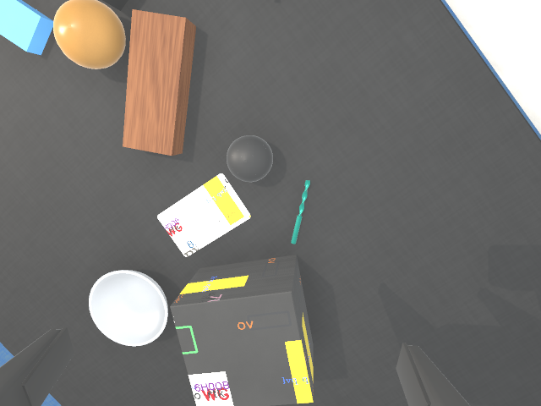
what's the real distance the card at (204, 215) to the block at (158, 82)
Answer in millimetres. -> 133 millimetres or so.
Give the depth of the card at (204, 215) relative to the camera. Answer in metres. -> It's 0.366 metres away.
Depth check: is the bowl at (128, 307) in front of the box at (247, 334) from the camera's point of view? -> Nope.
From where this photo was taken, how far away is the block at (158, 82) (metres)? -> 0.315 metres.
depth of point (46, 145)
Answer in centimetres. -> About 37.1 centimetres.
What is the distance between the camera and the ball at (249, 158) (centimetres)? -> I'd estimate 30.6 centimetres.
